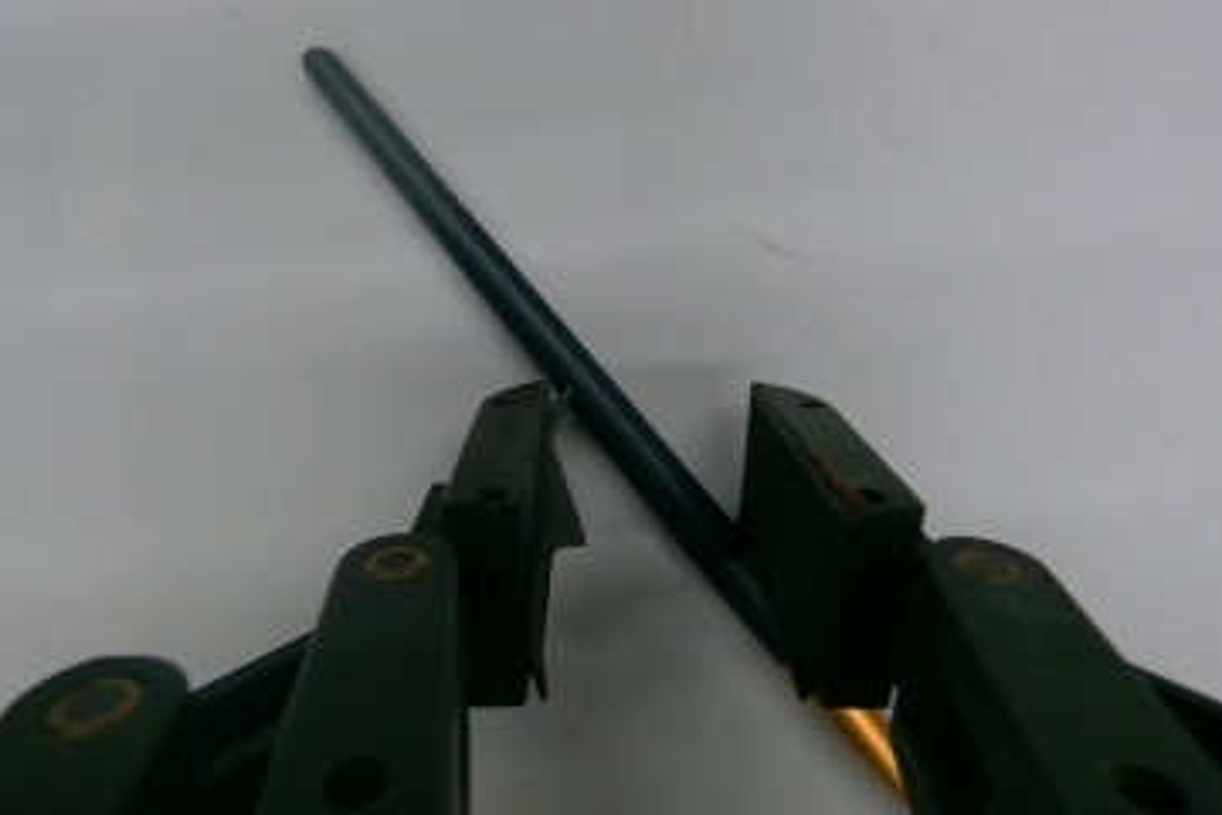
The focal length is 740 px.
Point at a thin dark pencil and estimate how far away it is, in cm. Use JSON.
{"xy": [541, 334], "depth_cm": 10.7}
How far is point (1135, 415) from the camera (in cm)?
11.2
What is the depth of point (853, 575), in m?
0.069
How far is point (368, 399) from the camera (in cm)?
10.8
